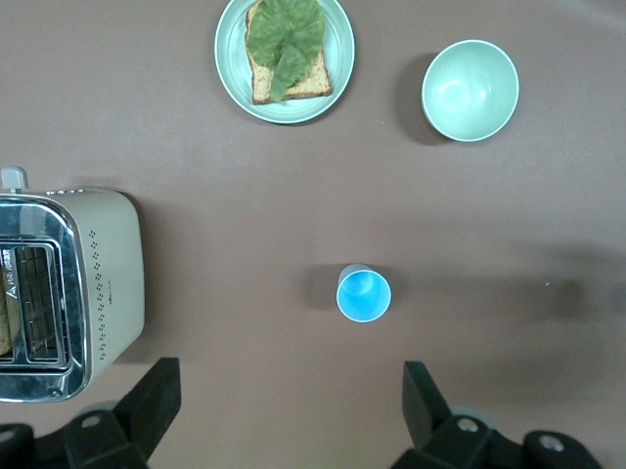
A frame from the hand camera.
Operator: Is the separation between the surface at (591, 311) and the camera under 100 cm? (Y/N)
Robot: Y
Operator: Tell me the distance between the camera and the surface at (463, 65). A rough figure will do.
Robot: about 55 cm
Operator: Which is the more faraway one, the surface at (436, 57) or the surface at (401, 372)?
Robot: the surface at (401, 372)
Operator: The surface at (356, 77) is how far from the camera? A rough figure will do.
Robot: about 57 cm
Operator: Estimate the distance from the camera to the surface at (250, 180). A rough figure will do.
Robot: about 59 cm
